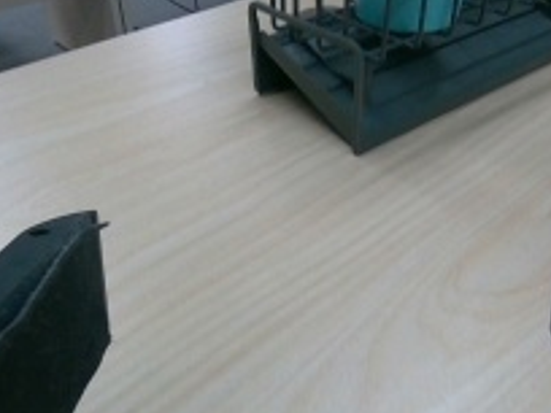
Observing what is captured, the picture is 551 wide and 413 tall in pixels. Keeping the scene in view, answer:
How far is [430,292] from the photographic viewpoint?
0.758 feet

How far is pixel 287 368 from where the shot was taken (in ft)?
0.669

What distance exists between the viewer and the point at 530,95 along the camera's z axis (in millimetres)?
364

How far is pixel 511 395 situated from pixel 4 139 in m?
0.292

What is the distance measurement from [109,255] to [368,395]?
126mm

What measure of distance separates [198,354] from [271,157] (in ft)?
0.431

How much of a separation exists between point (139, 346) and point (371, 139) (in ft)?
0.542

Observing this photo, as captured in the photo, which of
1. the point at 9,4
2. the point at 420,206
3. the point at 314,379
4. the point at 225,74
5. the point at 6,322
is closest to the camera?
the point at 6,322

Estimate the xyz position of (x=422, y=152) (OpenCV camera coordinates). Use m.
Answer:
(0.079, -0.029, 0.313)

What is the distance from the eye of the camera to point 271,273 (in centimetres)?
24.1

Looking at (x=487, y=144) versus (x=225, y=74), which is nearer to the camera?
(x=487, y=144)

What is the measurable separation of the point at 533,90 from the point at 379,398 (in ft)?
0.843

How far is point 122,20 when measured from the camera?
170.6 centimetres

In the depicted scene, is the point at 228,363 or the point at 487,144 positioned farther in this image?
the point at 487,144

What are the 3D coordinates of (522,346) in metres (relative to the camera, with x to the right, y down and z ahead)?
(0.089, 0.050, 0.208)

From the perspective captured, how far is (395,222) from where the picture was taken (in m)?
0.266

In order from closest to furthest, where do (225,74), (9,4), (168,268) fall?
(168,268)
(225,74)
(9,4)

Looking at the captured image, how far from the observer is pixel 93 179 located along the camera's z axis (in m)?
0.300

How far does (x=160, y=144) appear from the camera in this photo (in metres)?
0.326

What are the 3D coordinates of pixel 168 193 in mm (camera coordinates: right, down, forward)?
(-52, -7, 288)

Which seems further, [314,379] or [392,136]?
[392,136]

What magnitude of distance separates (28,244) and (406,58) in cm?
30.7

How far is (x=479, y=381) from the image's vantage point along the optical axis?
7.77 inches
